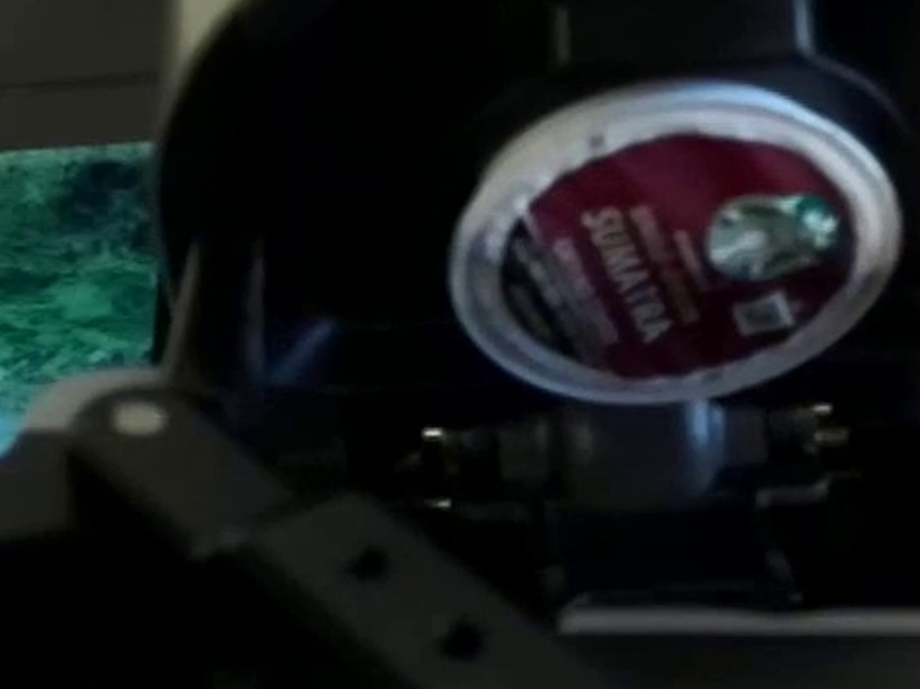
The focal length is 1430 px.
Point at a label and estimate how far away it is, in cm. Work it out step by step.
Pixel: (686, 243)
Edge pixels: (505, 292), (846, 218)
Size in pixels = sqrt((846 - 505)^2 + (292 - 218)^2) = 349 px
Real size: about 3.9 cm
Distance from the camera = focal length * real size / size in pixels = 1430 * 3.9 / 349 = 16.0 cm
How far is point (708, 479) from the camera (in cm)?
19.9
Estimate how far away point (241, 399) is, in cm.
13.0
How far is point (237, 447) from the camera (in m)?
0.115
